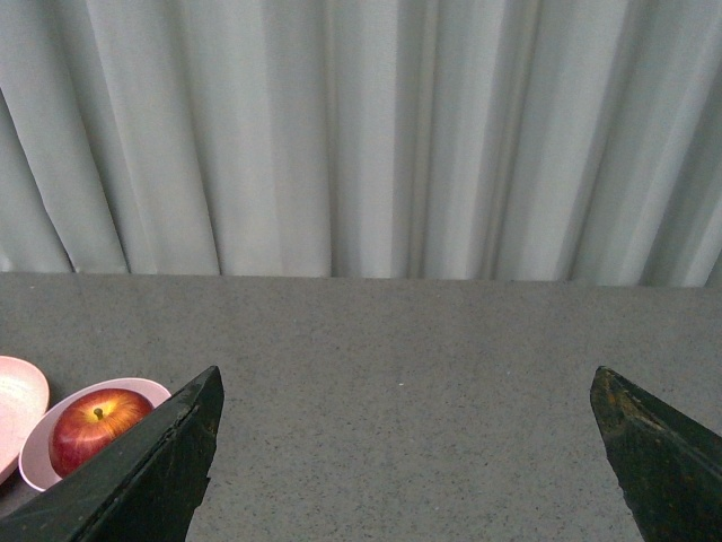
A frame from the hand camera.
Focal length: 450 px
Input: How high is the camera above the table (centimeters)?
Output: 36.2
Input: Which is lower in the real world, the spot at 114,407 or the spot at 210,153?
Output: spot at 114,407
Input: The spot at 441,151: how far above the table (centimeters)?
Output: 18.8
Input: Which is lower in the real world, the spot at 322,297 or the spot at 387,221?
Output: spot at 322,297
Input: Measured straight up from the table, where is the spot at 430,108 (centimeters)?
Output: 24.5
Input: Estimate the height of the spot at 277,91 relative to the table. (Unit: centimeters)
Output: 27.3
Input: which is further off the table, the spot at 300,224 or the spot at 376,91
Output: spot at 376,91
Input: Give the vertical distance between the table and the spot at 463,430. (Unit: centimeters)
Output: 0.0
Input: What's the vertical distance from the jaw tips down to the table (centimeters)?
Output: 29.1
